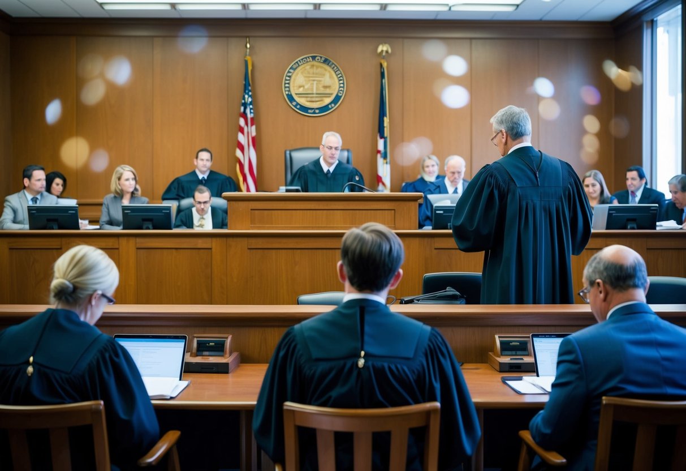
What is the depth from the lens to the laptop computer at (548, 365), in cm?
228.3
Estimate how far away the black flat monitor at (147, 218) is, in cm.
495.3
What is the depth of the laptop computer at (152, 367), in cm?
227.7
